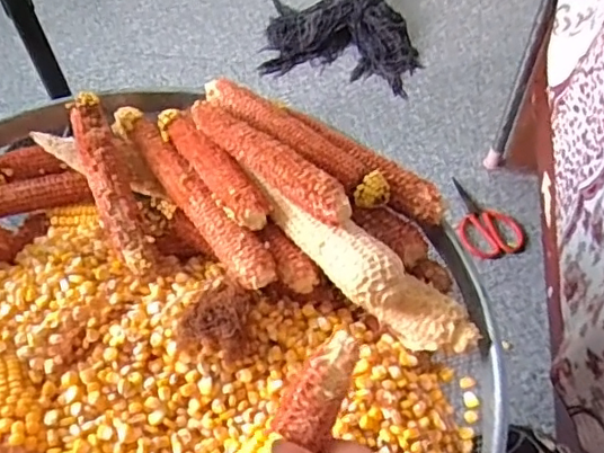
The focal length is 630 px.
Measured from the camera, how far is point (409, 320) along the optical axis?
1.468ft

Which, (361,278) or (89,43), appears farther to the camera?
(89,43)

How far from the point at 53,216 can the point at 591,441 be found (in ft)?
1.712

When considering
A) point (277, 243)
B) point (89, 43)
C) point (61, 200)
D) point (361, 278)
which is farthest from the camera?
point (89, 43)

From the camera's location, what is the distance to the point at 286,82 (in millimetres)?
1286

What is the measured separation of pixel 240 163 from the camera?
0.491 metres

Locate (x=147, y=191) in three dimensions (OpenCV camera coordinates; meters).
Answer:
(-0.136, -0.031, 0.546)

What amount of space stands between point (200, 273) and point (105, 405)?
0.126 meters

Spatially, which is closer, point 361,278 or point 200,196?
point 361,278

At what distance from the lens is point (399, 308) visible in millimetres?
448

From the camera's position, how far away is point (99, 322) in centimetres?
47.0

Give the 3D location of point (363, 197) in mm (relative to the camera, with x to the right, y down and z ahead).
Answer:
(46, -22, 479)

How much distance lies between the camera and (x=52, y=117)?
56.1 cm

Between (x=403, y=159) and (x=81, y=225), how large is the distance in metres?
0.730

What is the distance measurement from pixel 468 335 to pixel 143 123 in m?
0.319

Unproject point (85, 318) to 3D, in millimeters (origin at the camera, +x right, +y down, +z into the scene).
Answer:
(-165, 70, 471)

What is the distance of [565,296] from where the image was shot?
2.239 ft

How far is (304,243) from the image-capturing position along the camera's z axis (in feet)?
1.516

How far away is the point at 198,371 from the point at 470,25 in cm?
116.5

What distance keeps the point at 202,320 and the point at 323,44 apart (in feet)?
3.300

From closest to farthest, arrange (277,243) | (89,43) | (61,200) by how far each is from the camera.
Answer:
(277,243), (61,200), (89,43)

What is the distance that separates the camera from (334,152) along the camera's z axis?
49.4 centimetres

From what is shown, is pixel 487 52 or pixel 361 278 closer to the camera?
pixel 361 278
